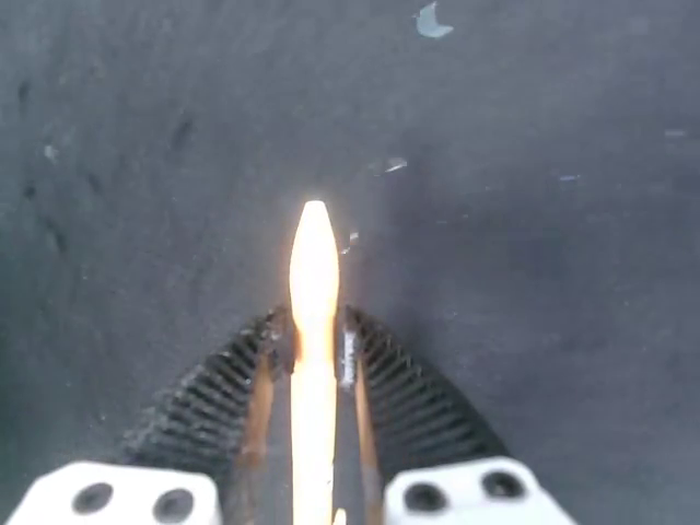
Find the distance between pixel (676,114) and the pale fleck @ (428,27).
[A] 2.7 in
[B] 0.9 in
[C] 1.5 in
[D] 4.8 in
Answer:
[A] 2.7 in
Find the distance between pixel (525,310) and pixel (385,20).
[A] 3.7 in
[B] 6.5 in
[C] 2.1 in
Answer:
[A] 3.7 in
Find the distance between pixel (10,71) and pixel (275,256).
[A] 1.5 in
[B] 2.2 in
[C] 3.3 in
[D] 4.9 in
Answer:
[C] 3.3 in
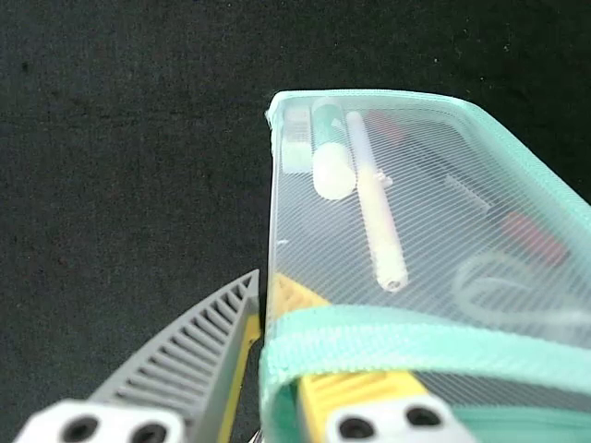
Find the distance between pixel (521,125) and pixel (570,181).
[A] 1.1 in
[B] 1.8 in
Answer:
[B] 1.8 in
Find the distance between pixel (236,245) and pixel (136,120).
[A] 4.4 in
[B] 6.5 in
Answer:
[A] 4.4 in
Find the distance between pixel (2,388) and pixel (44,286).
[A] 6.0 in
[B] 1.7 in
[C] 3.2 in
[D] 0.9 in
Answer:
[C] 3.2 in
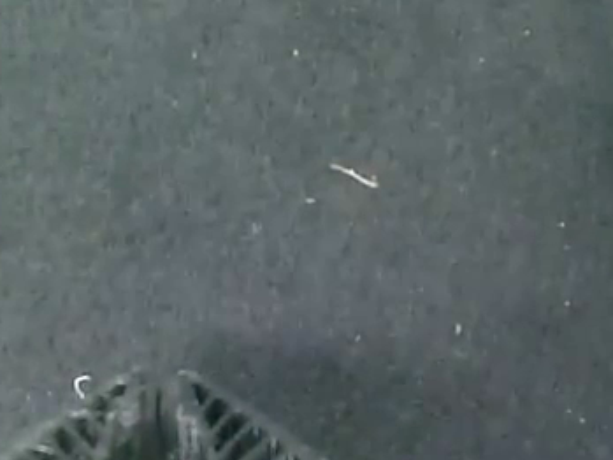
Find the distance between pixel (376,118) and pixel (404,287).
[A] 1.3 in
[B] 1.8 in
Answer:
[A] 1.3 in
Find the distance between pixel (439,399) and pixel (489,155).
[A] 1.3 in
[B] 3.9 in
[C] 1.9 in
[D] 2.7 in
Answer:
[C] 1.9 in
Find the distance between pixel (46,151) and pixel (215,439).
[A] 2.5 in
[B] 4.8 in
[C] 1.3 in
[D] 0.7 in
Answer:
[A] 2.5 in
